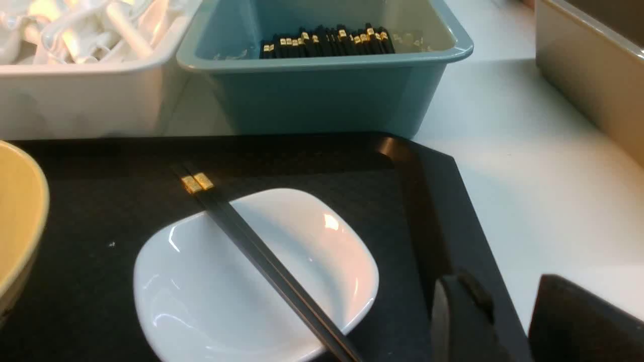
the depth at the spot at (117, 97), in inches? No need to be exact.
15in.
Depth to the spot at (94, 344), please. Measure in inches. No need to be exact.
10in, roughly.
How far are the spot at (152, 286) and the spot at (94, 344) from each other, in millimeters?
roughly 44mm
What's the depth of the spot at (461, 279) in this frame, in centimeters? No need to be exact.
I'd say 11cm.
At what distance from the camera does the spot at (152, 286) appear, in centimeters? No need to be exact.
Close to 27cm.
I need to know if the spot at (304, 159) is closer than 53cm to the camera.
yes
